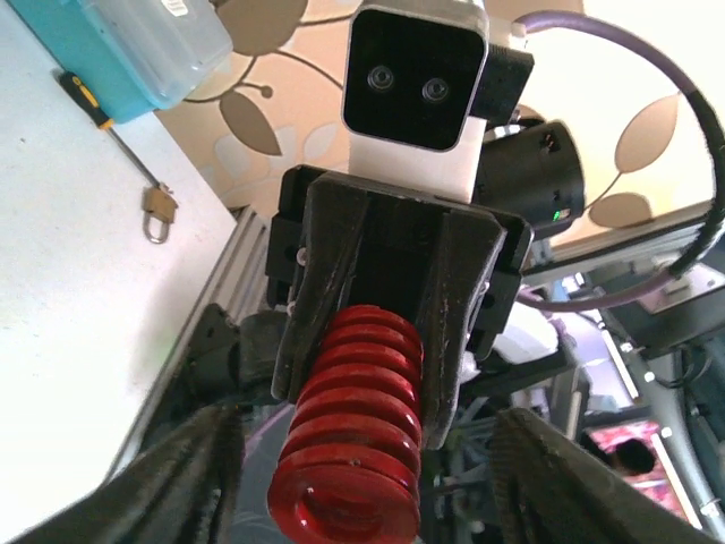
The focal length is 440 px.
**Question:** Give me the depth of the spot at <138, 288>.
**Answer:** approx. 467 millimeters

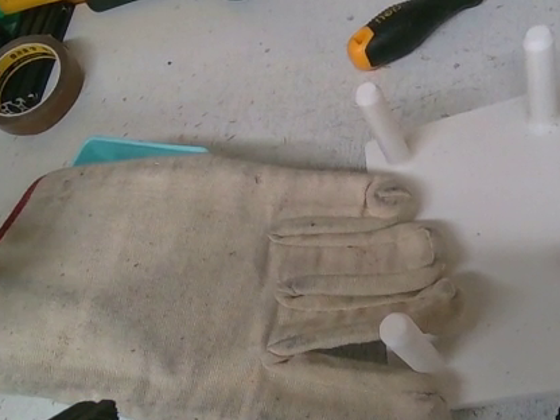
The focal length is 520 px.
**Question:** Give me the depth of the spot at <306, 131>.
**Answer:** approx. 364 millimeters

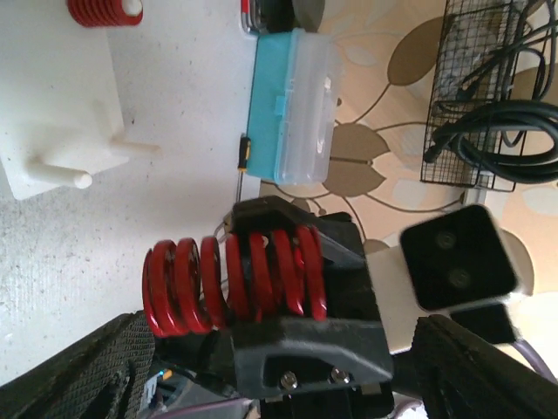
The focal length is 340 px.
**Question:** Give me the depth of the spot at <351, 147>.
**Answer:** approx. 716 millimeters

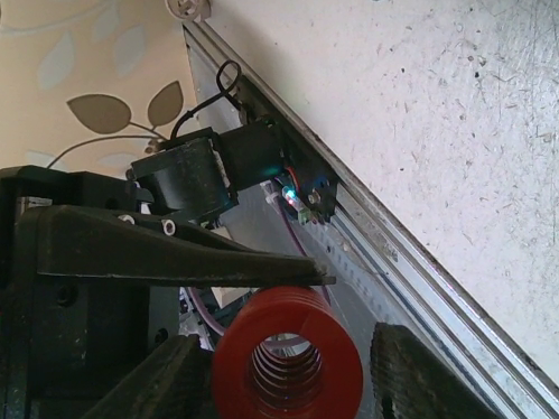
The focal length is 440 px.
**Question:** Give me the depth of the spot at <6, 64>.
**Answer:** approx. 586 millimeters

